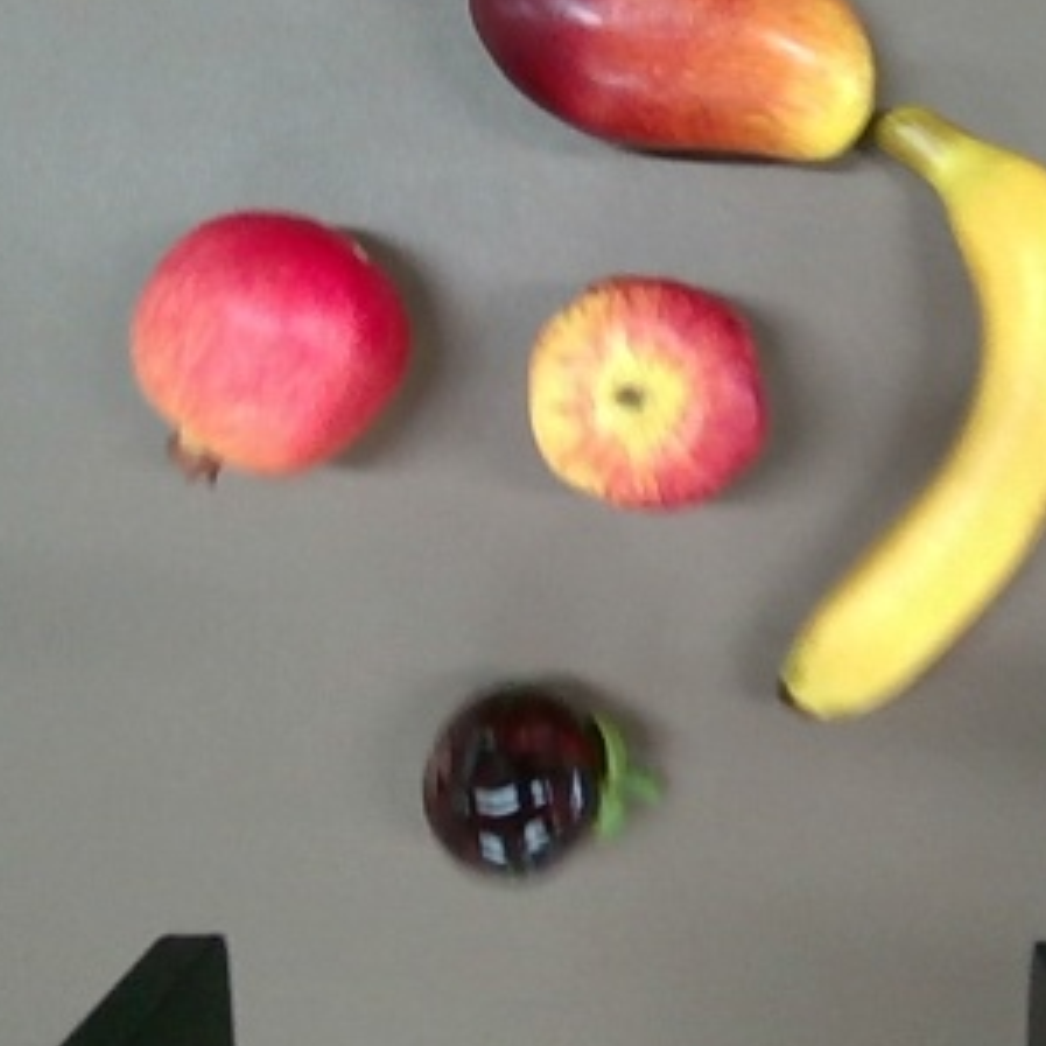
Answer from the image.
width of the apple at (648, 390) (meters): 0.066
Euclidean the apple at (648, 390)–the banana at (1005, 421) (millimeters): 107
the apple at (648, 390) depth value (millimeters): 381
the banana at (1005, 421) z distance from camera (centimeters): 40.2
